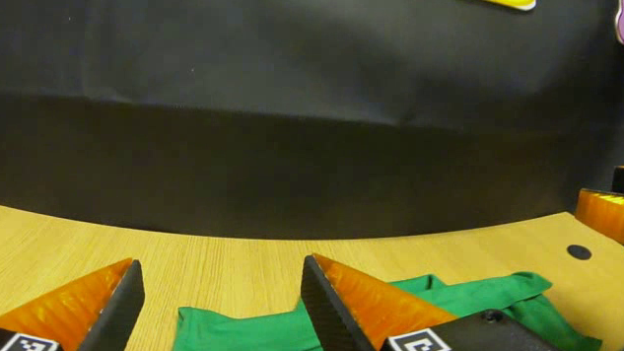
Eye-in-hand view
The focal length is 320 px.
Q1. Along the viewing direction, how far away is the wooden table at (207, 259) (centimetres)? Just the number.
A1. 32

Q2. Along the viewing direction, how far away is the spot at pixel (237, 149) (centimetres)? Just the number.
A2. 30

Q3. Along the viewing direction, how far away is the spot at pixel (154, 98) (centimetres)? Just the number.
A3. 25

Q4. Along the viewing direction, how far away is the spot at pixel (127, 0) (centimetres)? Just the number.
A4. 21

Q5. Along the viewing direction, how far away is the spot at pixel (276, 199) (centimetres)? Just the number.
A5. 33

